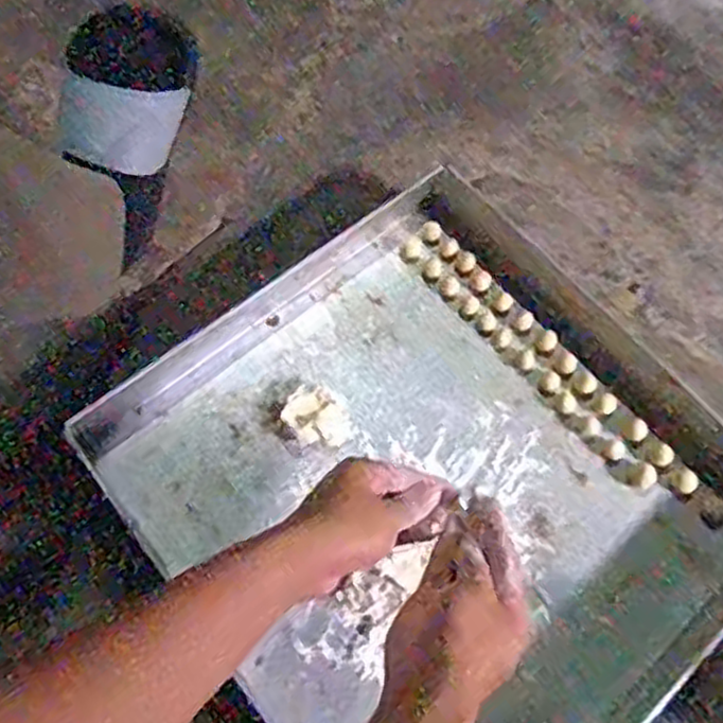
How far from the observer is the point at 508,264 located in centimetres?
82.8

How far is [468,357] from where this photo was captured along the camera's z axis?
791 mm

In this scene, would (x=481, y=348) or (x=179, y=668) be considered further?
(x=481, y=348)

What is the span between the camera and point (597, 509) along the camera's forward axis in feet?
2.45

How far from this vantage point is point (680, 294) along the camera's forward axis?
86.7 cm

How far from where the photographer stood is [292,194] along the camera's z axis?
2.812 ft

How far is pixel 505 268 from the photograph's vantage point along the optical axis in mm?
825

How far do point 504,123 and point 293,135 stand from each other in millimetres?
254

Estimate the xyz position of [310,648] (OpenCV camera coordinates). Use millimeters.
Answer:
(-44, 227, 670)

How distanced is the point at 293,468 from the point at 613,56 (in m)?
0.67

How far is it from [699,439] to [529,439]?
160mm

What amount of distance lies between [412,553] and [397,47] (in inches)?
23.96

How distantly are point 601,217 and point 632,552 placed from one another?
0.36 m

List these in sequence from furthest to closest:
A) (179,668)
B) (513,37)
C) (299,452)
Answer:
(513,37), (299,452), (179,668)

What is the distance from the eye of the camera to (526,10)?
101.7cm

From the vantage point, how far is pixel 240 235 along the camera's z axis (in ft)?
2.67

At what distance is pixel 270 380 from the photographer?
753 mm

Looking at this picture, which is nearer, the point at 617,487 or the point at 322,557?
the point at 322,557

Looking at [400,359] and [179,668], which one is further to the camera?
[400,359]

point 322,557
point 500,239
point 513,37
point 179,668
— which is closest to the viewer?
point 179,668

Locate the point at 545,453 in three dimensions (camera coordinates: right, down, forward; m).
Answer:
(0.167, 0.081, 0.764)

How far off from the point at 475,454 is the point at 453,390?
64 mm

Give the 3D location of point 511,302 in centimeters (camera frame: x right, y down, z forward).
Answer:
(14.9, -6.2, 81.1)
